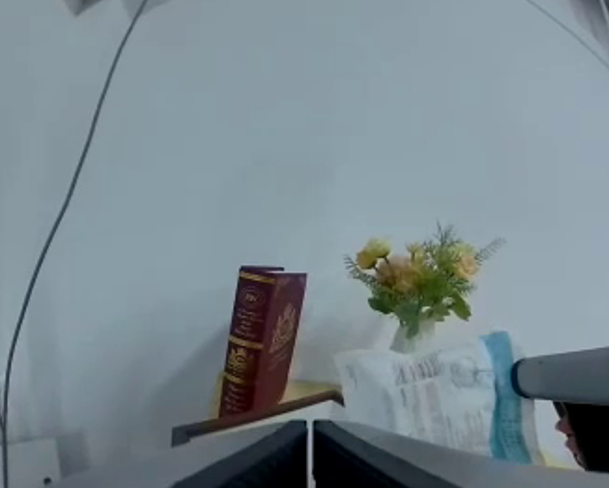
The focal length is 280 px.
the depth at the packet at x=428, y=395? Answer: 5.2 in
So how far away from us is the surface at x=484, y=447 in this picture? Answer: 4.7 in
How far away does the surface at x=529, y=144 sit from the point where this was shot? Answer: 23.8 in
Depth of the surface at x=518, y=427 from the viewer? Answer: 4.9 in
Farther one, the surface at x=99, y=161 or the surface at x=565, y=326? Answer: the surface at x=565, y=326
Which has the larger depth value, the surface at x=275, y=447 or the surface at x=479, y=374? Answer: the surface at x=479, y=374
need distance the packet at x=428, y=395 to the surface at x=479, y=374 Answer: 1.4 in
